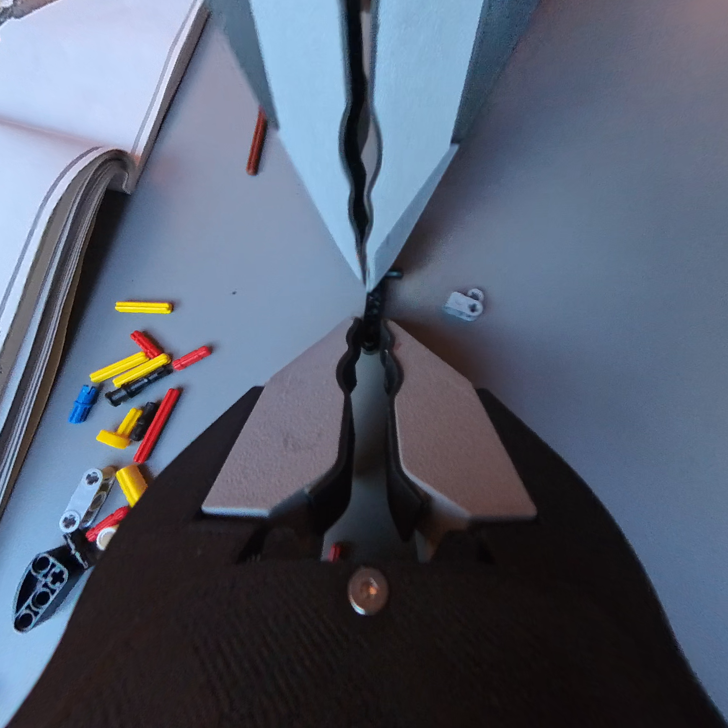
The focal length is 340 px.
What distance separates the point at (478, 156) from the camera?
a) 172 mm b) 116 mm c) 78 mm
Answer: a) 172 mm
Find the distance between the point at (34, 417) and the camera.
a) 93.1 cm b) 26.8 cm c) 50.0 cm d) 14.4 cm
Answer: d) 14.4 cm
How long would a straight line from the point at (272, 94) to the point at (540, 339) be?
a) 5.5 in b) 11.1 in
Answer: a) 5.5 in
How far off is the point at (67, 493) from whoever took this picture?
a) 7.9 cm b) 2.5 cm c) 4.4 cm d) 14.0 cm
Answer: d) 14.0 cm
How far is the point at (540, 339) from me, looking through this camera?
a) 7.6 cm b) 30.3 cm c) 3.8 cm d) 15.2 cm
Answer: d) 15.2 cm
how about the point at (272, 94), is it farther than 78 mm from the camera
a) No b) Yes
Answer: b) Yes
